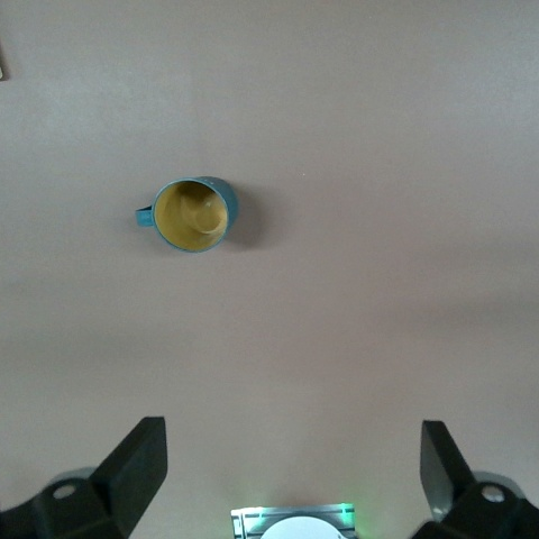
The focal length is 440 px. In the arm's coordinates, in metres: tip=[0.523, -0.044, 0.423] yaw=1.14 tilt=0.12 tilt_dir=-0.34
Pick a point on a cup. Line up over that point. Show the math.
Cup: at (193, 213)
Going straight down, the gripper lands at: (310, 240)
Offset right in the picture ≈ -0.151 m
Offset up in the picture ≈ 0.039 m
Picture right, in the arm's axes = (cos(yaw), sin(yaw)) = (cos(1.14), sin(1.14)) = (0.418, 0.909)
Picture up, in the arm's axes = (-sin(yaw), cos(yaw)) = (-0.909, 0.418)
Move = offset right · picture right + offset up · picture up = -0.151 · (0.418, 0.909) + 0.039 · (-0.909, 0.418) = (-0.099, -0.121) m
New position = tip + move = (0.523, -0.044) + (-0.099, -0.121) = (0.424, -0.165) m
Length of the move = √((-0.099)² + (-0.121)²) = 0.156 m
Already lined up (within 0.02 m)? 0.156 ≥ 0.02, so no
